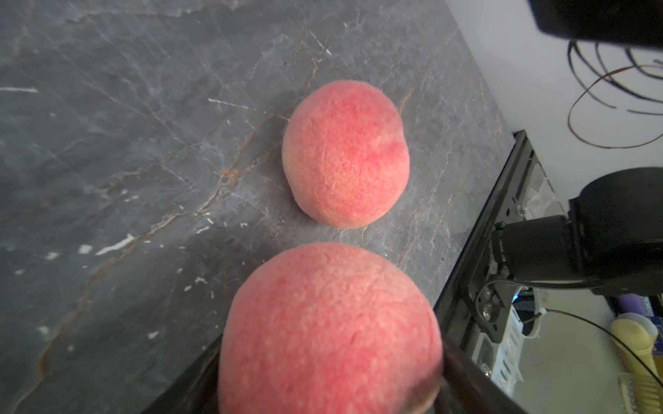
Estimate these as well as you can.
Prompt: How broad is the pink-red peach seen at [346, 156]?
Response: 6.7cm

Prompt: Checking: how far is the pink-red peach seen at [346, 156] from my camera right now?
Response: 10.8cm

